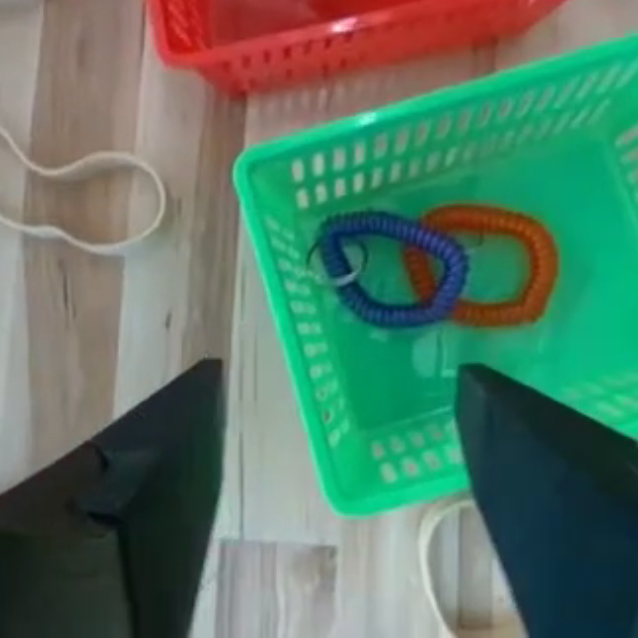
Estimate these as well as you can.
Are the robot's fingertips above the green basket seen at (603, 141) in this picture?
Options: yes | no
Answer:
no
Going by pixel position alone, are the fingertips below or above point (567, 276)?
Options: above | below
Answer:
below
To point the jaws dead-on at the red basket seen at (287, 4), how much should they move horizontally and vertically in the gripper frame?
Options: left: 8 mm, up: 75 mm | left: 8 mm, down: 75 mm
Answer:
left: 8 mm, up: 75 mm
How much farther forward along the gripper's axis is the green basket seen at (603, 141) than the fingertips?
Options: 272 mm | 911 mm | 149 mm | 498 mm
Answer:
149 mm
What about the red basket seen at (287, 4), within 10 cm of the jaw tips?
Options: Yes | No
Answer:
No
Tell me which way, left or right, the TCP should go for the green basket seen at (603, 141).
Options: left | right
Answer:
right
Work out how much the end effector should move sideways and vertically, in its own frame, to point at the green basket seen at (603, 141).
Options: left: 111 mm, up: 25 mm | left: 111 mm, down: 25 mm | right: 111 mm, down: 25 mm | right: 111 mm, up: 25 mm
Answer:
right: 111 mm, up: 25 mm
